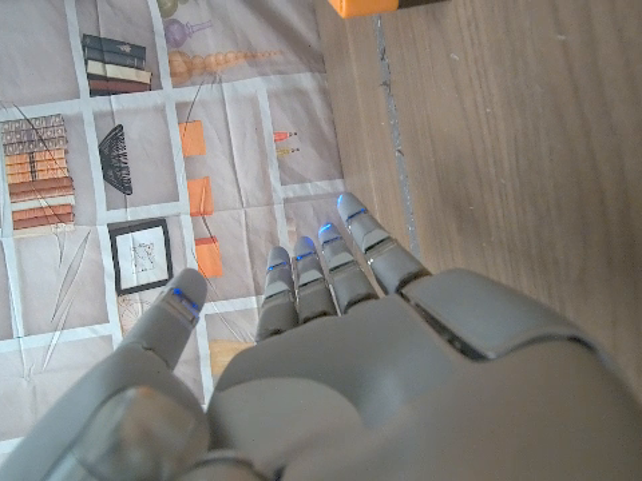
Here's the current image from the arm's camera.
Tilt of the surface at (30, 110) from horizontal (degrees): 90
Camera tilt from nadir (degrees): 84
